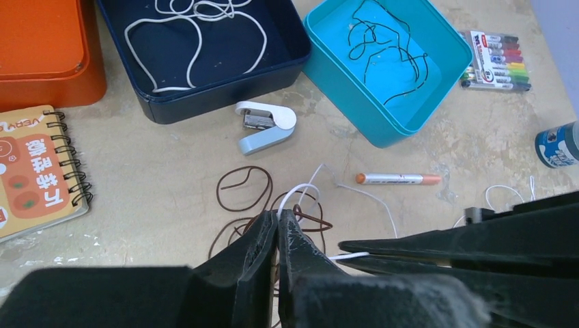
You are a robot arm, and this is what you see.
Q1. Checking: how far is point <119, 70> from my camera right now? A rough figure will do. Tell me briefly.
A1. Maybe 304 mm.

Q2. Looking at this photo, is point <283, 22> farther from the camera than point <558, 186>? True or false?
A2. False.

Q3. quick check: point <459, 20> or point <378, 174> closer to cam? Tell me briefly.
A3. Going with point <378, 174>.

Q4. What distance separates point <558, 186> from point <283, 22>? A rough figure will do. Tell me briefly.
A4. Close to 504 mm.

